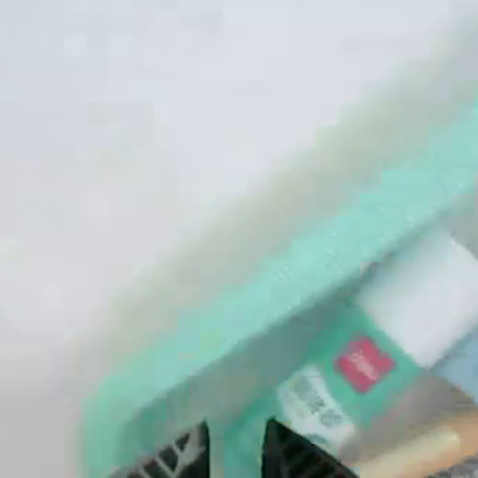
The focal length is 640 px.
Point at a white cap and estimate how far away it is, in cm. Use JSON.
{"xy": [427, 298], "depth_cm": 13.4}
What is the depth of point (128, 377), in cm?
15.0
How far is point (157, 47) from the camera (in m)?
0.130
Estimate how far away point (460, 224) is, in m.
0.141
